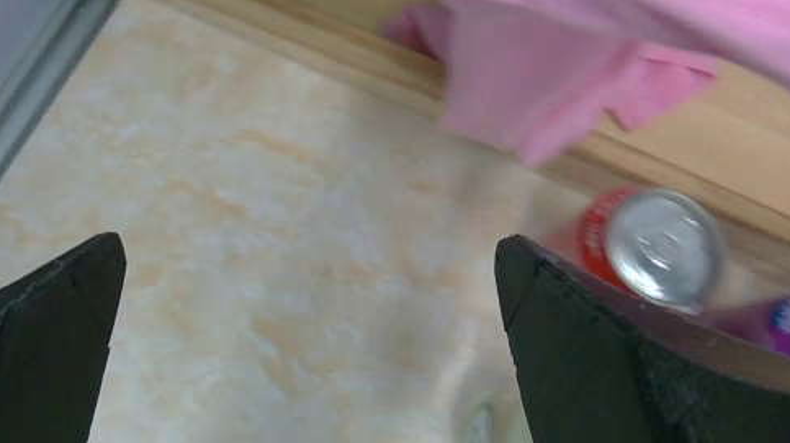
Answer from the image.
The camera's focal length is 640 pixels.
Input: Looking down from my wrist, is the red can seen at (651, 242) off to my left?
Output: No
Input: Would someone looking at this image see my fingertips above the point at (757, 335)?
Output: Yes.
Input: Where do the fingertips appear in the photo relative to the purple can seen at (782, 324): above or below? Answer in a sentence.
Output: In the photo, the fingertips are above the purple can seen at (782, 324).
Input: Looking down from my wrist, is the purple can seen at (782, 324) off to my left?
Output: No
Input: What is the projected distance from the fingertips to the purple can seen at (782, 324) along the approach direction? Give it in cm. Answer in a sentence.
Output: The along-axis distance from the fingertips to the purple can seen at (782, 324) works out to 5.1 centimeters.
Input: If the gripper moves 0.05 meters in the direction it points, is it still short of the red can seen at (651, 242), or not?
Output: Yes
